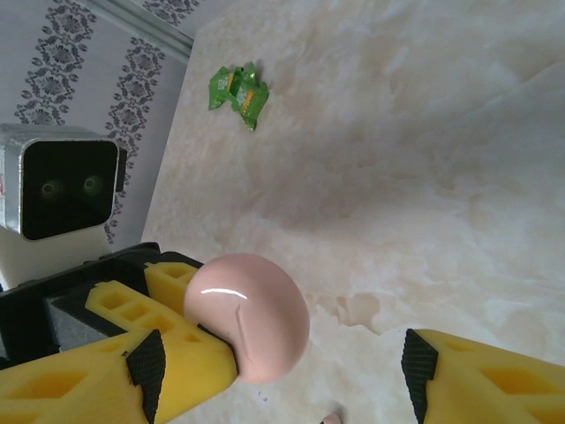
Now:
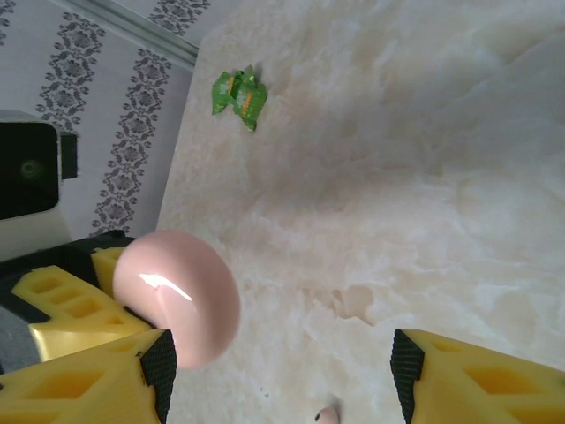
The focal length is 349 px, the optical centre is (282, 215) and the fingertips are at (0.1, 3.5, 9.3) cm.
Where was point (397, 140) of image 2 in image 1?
[408, 149]
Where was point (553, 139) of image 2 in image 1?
out of view
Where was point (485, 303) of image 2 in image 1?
[496, 318]
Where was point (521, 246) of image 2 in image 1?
[533, 263]
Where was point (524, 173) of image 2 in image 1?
[537, 192]
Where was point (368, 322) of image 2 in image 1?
[374, 331]
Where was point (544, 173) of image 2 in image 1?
[556, 193]
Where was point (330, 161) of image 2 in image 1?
[336, 166]
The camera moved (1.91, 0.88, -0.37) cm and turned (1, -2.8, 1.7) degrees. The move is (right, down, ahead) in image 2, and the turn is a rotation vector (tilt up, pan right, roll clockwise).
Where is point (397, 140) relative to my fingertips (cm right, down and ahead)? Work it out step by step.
Same point in image 1: (408, 149)
Lens distortion: small
Without the rotation = (408, 149) rotated by (-1, 2.8, -1.7) degrees = (425, 150)
Shift in x = 425 - 397 = 28 px
Pixels from centre = 425 - 282 = 143 px
Depth = (focal length * move right - pixels from centre * move ahead) / shift = (349 * 1.91 - 143 * (-0.37)) / 28 = (666.59 - (-52.91)) / 28 = 719.5 / 28 = 25.7 cm
Right of the camera = (x - centre x) * depth / focal length = (397 - 282) * 25.7 / 349 = 8.5 cm
Down from the camera = (y - centre y) * depth / focal length = (140 - 215) * 25.7 / 349 = -5.5 cm
Offset = (right, down, depth) - fingertips = (8.5, -5.5, 25.7) - (0.1, 3.5, 9.3) = (8.4, -9.0, 16.4) cm
Between the fingers? no
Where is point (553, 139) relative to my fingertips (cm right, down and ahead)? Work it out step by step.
Same point in image 1: out of view, so can't triangulate
Depth by eye ≈ 17.8 cm
Right of the camera ≈ 14.1 cm
Down from the camera ≈ -4.0 cm
Offset = (right, down, depth) - fingertips = (14.1, -4.0, 17.8) - (0.1, 3.5, 9.3) = (14.0, -7.5, 8.5) cm
Between the fingers? no
